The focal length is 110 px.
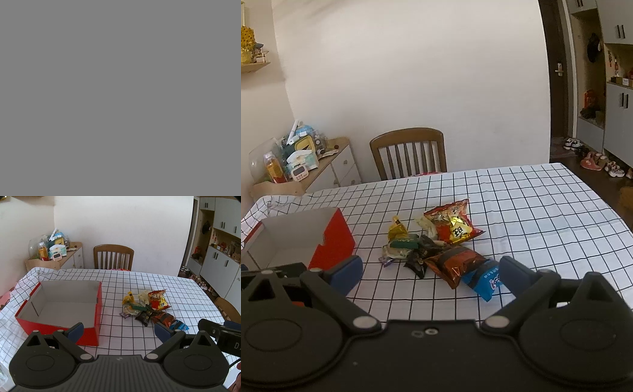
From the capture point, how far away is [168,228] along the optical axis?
1028mm

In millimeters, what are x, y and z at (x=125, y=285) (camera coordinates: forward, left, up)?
(593, -31, 56)

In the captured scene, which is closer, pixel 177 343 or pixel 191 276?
pixel 177 343

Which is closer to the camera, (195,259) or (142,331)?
(142,331)

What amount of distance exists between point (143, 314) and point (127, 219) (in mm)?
1060

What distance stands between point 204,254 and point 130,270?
2338 mm

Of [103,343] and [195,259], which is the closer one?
[103,343]

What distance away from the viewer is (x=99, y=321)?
1.177ft

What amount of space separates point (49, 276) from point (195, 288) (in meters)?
0.953

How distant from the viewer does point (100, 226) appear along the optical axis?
103.4 centimetres

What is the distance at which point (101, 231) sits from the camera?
107.1cm

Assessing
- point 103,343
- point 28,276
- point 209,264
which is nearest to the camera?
point 103,343

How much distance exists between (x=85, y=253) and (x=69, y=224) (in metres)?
0.412

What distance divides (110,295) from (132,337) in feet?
0.775

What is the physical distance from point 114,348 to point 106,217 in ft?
3.910

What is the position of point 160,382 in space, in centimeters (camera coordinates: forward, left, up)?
(3.8, -1.9, -4.0)

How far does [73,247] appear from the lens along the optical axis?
103.8 centimetres

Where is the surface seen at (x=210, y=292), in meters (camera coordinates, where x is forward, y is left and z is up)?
(1.940, -2.072, 0.089)

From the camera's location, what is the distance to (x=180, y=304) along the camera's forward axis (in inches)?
19.67

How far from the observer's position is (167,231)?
3.454ft

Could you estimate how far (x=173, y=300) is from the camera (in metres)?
0.524

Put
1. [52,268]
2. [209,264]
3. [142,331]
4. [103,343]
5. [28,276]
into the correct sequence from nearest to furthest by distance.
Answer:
[103,343], [142,331], [28,276], [52,268], [209,264]

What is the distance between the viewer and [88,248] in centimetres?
119.1
